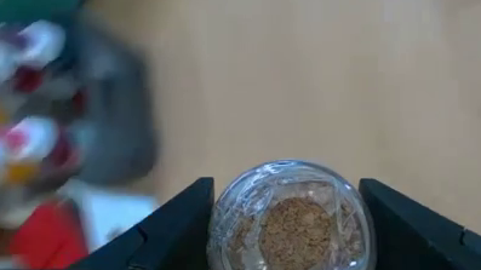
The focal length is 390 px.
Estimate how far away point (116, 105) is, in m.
0.302
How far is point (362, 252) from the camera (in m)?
0.085
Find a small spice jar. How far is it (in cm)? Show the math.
Location: (291, 246)
Edge pixels: (208, 246), (374, 246)
Span in pixels = 374 - 208 = 166 px
Real span ~ 3.7 cm
Depth = focal length * real span / span in pixels = 390 * 3.7 / 166 = 8.7 cm
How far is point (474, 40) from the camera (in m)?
0.249
